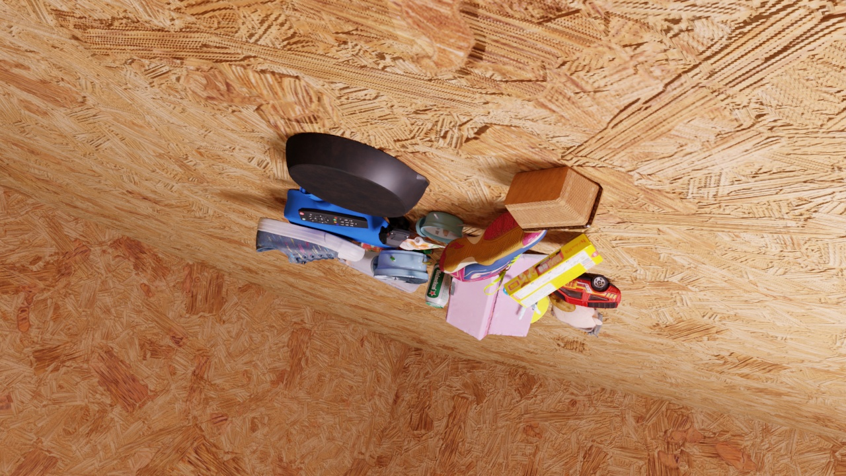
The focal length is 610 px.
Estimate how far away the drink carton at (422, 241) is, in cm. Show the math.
Edge pixels: (399, 245), (445, 244)
Actual span ≈ 8.7 cm
Span in pixels = √((445 - 399)² + (245 - 244)²) = 46 px
Depth = focal length × actual span / span in pixels = 610 × 8.7 / 46 = 115.4 cm
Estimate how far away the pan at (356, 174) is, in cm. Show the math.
Edge pixels: (285, 151), (422, 197)
Actual span ≈ 24.0 cm
Span in pixels = √((422 - 285)² + (197 - 151)²) = 145 px
Depth = focal length × actual span / span in pixels = 610 × 24.0 / 145 = 101.0 cm
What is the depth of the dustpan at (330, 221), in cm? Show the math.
Edge pixels: (284, 216), (390, 246)
Actual span ≈ 21.2 cm
Span in pixels = √((390 - 284)² + (246 - 216)²) = 110 px
Depth = focal length × actual span / span in pixels = 610 × 21.2 / 110 = 117.6 cm
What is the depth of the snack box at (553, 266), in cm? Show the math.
Edge pixels: (511, 297), (594, 245)
Actual span ≈ 15.8 cm
Span in pixels = √((594 - 511)² + (297 - 245)²) = 98 px
Depth = focal length × actual span / span in pixels = 610 × 15.8 / 98 = 98.3 cm
